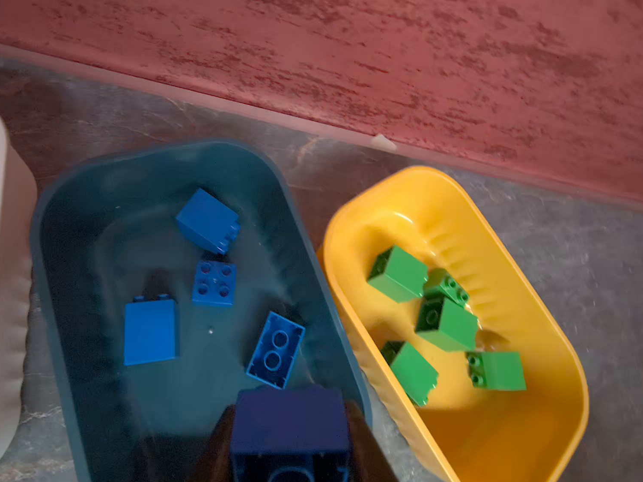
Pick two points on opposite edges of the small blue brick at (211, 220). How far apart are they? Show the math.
Physical size ≈ 3.8 cm
Opposite edges: (195, 243), (223, 204)
Size in the image = sqrt((223 - 195)^2 + (243 - 204)^2) = 48 px
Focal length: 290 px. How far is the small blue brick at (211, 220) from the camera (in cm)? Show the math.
Depth = focal length * physical size / size in the image = 290 * 3.8 / 48 = 23.0 cm
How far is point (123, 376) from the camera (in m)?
0.21
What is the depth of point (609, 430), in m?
0.32
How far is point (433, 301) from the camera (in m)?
0.28
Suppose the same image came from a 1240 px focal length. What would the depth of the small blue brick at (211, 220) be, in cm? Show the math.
Depth = focal length * physical size / size in the image = 1240 * 3.8 / 48 = 98.2 cm
